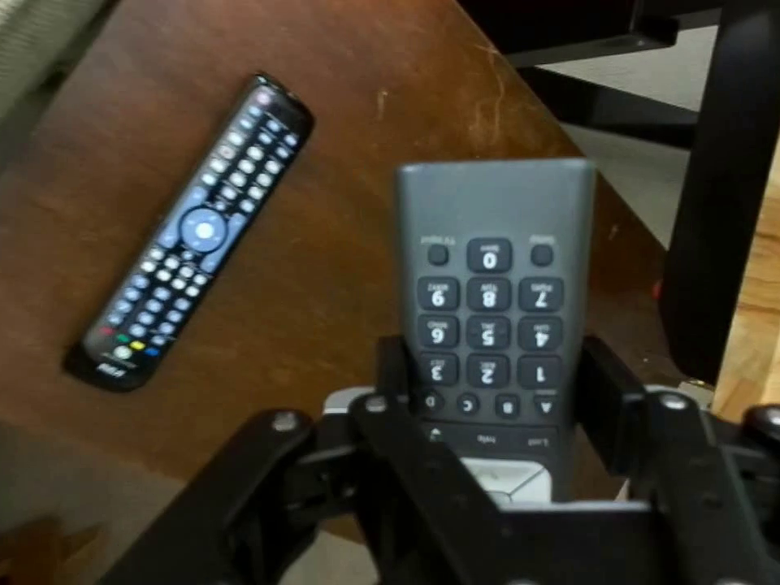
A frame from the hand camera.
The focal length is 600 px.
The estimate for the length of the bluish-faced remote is 21.3 centimetres.
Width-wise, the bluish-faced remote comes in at 4.3 centimetres.
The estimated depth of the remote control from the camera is 15.4 centimetres.
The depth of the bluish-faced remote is 35.5 centimetres.
